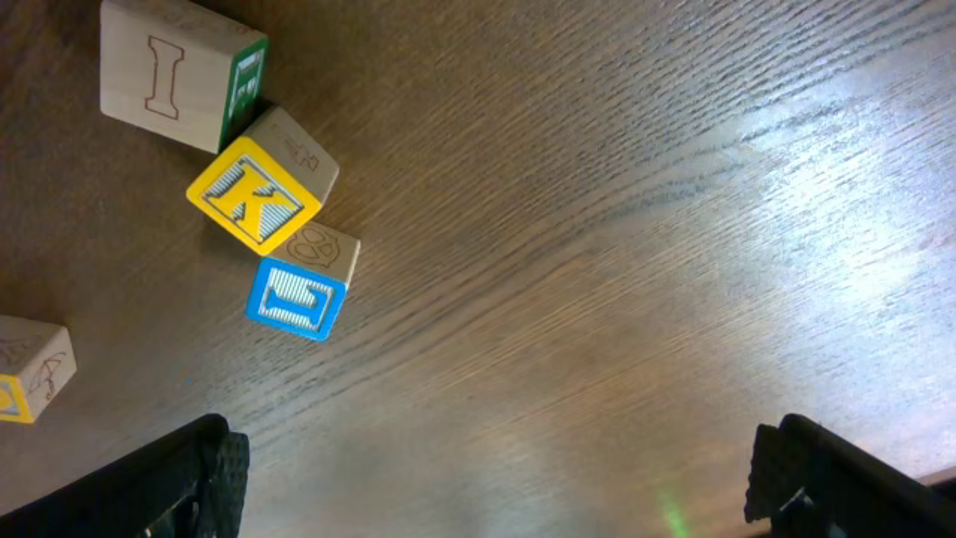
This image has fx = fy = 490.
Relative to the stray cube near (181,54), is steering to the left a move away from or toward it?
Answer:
toward
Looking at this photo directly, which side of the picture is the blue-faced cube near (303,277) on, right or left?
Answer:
left
